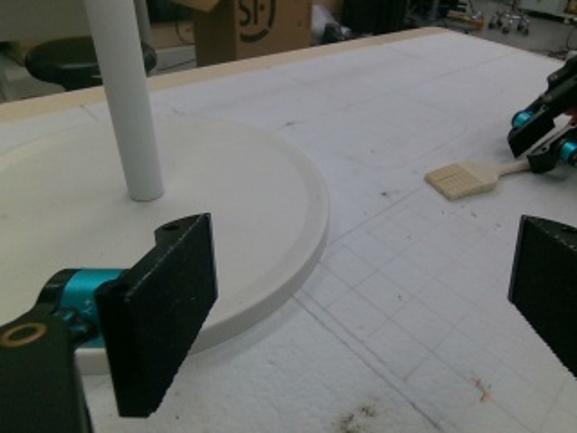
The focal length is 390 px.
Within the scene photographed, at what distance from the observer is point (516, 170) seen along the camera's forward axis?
0.290 m

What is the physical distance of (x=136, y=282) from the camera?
0.070 metres

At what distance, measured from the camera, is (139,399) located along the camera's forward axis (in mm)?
71

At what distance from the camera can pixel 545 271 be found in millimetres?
83

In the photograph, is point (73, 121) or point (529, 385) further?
point (73, 121)

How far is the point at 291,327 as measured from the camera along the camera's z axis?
6.92 inches

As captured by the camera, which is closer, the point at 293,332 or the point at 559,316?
the point at 559,316

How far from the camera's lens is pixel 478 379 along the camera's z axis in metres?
0.156

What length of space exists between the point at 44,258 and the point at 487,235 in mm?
237

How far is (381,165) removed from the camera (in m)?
0.291

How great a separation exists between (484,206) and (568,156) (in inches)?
3.41

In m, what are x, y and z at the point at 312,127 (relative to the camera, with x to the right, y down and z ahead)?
(0.021, -0.077, 0.337)

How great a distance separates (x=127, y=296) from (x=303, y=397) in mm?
106

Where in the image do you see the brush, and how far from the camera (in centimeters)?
[469, 179], 27.0 centimeters

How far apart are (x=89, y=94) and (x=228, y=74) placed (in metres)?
0.135

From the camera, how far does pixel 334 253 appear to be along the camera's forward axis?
0.214 m

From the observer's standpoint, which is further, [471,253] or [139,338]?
[471,253]

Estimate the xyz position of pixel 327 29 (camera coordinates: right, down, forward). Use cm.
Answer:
(25.6, -122.0, 253.9)
